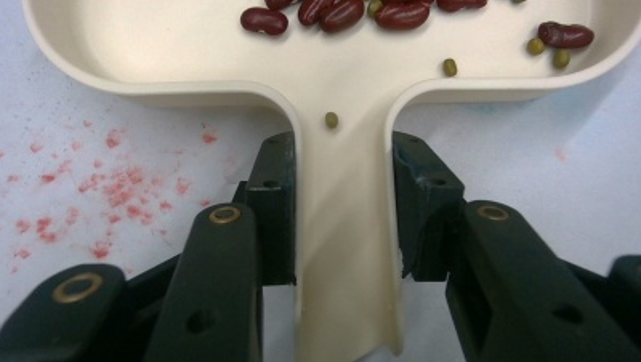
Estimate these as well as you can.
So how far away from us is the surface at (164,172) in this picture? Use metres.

approximately 0.113 m

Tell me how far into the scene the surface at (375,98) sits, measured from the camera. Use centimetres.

approximately 10.3 cm

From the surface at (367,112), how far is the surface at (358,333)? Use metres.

approximately 0.063 m

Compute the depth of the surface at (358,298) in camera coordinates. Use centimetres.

approximately 9.6 cm

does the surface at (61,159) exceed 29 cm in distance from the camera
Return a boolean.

false

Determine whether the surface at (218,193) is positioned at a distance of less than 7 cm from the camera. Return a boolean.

false

